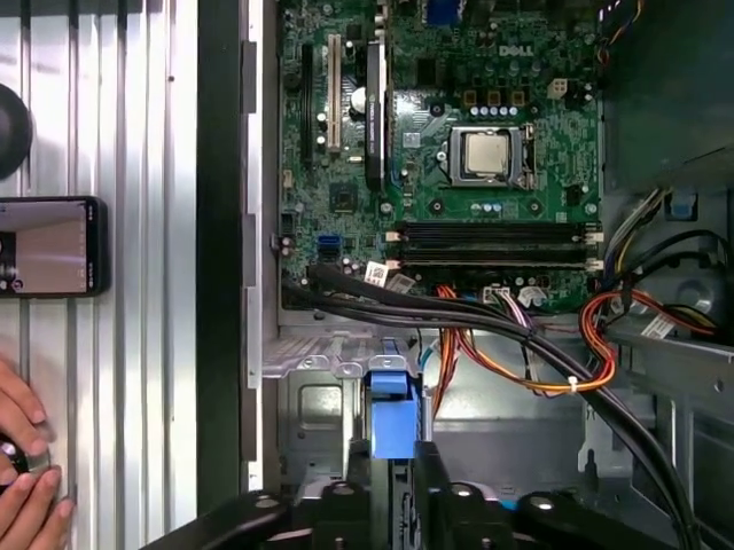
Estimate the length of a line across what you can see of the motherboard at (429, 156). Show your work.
Physical span ≈ 24.5 cm
Edges: (281, 156), (599, 156)
Span in pixels = 599 − 281 = 318 px
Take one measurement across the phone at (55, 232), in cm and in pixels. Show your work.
Physical span ≈ 7.9 cm
Edges: (55, 197), (55, 297)
Span in pixels = 297 − 197 = 100 px
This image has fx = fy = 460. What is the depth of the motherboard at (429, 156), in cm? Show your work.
Depth = focal length × physical span ÷ span in pixels = 460 × 24.5 ÷ 318 = 35.4 cm
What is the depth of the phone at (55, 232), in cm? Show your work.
Depth = focal length × physical span ÷ span in pixels = 460 × 7.9 ÷ 100 = 36.3 cm
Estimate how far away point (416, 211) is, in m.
0.348
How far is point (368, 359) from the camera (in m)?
0.224
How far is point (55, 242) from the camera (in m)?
0.354
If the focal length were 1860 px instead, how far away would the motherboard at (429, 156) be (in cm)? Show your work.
Depth = focal length × physical span ÷ span in pixels = 1860 × 24.5 ÷ 318 = 143.3 cm
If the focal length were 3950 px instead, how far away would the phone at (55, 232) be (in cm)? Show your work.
Depth = focal length × physical span ÷ span in pixels = 3950 × 7.9 ÷ 100 = 312.1 cm
